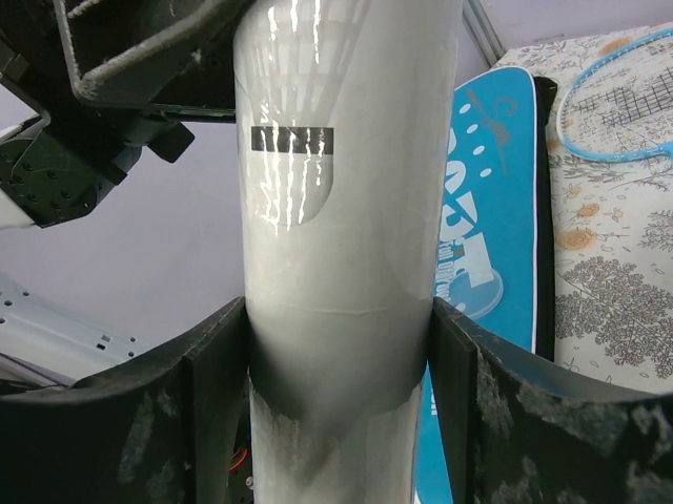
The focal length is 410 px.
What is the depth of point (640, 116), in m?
0.454
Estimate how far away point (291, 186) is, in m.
0.101
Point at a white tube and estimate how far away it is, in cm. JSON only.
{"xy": [344, 81], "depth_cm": 9.1}
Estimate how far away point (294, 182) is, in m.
0.100
